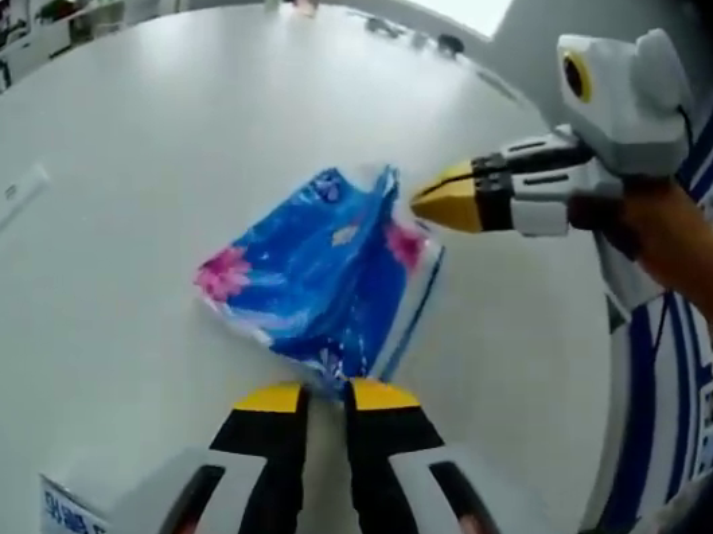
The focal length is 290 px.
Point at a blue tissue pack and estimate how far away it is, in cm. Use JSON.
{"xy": [312, 281], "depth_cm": 14.3}
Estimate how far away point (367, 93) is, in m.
0.337
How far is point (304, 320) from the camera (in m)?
0.125
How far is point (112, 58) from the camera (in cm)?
30.8
